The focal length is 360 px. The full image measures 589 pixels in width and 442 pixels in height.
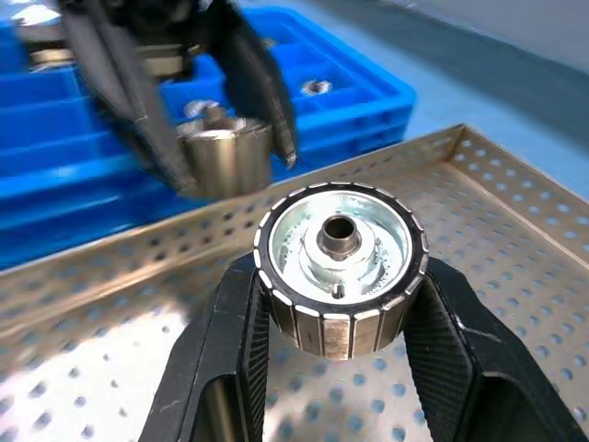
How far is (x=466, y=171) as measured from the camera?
0.31 meters

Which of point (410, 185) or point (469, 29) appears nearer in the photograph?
point (410, 185)

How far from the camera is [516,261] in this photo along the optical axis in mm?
251

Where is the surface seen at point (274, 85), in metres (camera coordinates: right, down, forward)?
(-0.006, -0.050, 0.129)

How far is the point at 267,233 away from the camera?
83 mm

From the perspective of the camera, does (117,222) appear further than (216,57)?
Yes

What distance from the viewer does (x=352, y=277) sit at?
0.07m

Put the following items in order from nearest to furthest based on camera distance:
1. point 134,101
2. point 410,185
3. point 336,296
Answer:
point 336,296
point 134,101
point 410,185

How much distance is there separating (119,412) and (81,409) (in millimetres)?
17

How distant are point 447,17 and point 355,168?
53.8cm

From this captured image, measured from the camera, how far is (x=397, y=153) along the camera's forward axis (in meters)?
0.28

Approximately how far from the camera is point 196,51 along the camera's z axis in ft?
0.50

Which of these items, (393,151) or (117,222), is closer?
(117,222)

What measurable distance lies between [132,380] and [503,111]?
44.4cm

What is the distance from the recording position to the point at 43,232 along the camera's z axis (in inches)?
7.52

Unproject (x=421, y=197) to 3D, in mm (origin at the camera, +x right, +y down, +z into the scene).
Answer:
(105, -21, 287)

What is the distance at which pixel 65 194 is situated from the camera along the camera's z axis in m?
0.18

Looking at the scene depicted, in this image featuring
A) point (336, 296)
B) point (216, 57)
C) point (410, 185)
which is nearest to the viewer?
point (336, 296)

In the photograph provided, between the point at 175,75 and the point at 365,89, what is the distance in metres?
0.21

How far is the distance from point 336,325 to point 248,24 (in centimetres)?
12.4

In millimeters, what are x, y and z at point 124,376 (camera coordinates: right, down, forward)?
(-79, 72, 170)

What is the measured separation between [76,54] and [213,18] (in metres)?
0.06

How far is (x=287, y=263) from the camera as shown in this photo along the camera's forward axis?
0.265ft
